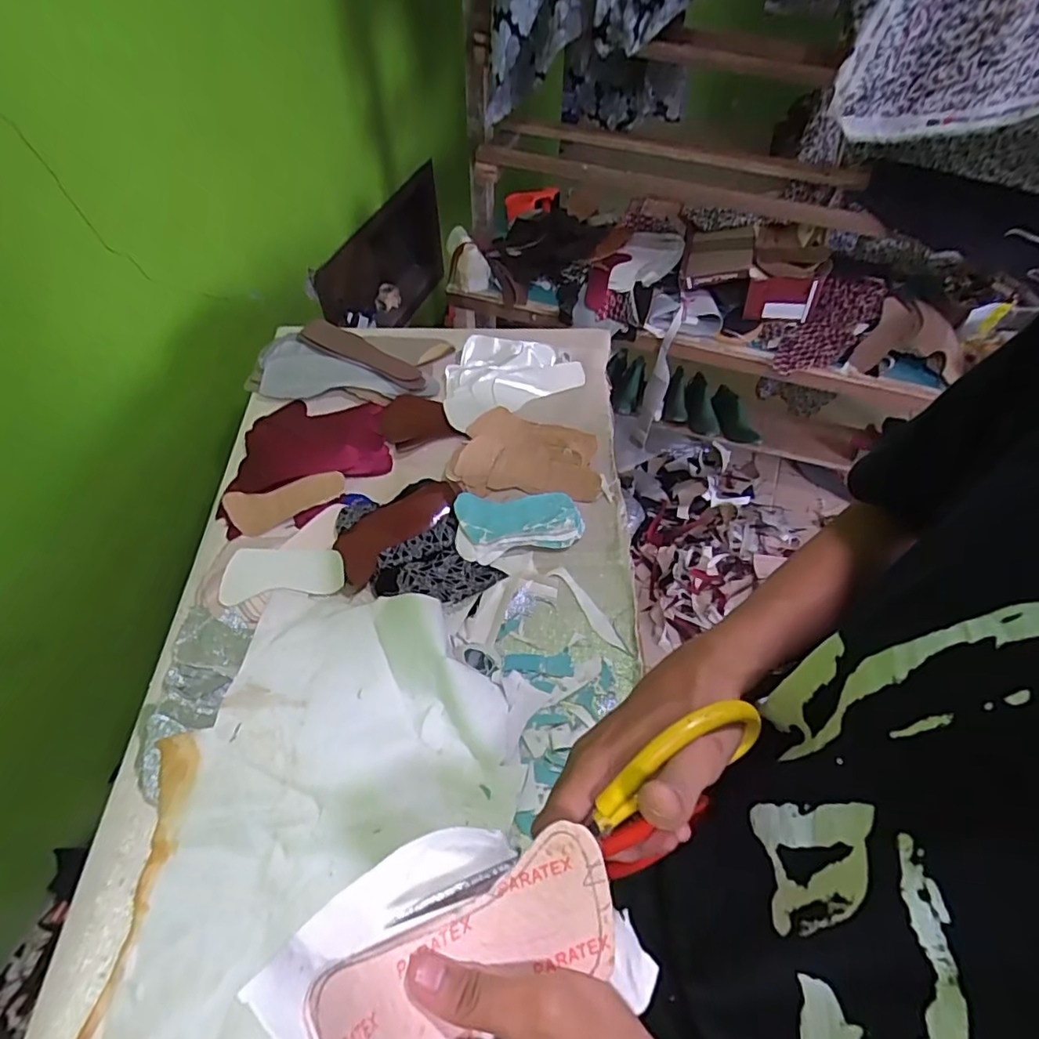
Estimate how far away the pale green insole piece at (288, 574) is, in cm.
76.3
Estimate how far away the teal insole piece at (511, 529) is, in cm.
82.4
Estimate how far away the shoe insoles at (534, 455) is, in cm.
88.8
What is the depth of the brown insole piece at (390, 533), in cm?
80.4
